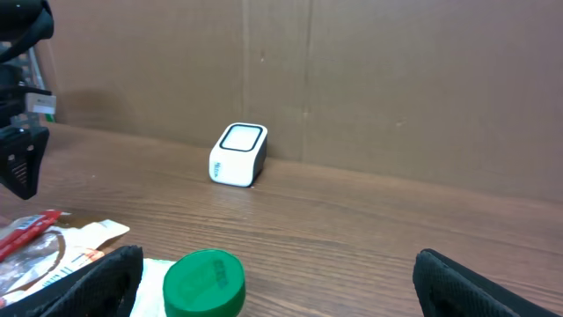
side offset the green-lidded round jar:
5.9 cm to the left.
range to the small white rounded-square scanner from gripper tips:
44.0 cm.
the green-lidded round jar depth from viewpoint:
22.3 cm.
